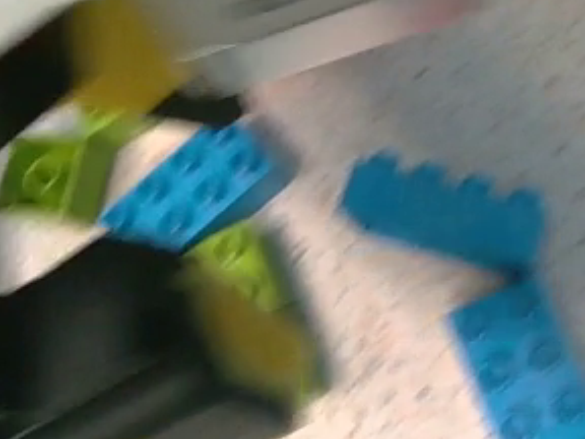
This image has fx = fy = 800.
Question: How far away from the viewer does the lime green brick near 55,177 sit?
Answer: 11.7 inches

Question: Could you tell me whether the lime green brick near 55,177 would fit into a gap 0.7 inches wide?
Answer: No

